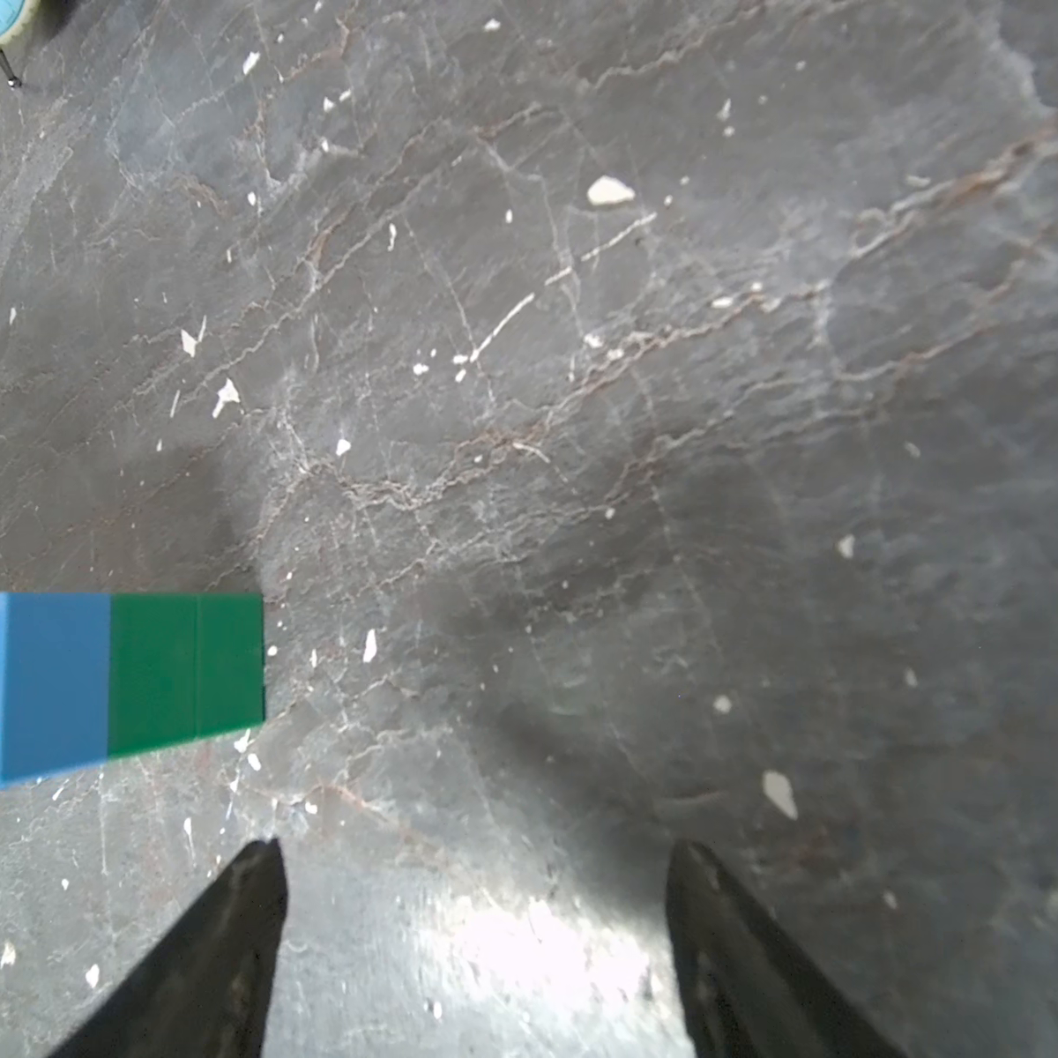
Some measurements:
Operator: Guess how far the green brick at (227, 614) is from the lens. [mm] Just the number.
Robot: 148
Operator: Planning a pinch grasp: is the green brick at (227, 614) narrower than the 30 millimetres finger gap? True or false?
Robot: true
